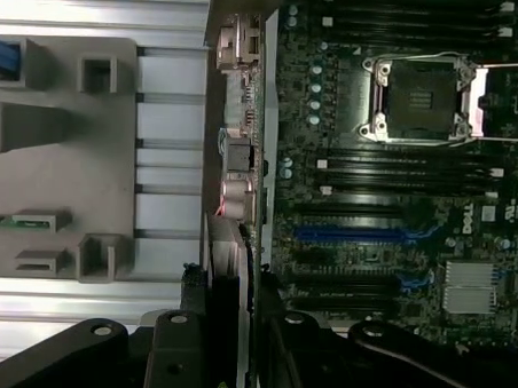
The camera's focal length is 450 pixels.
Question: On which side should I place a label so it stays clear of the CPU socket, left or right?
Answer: left

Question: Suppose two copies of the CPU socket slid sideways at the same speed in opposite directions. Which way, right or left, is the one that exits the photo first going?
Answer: right

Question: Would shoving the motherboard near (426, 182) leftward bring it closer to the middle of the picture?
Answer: yes

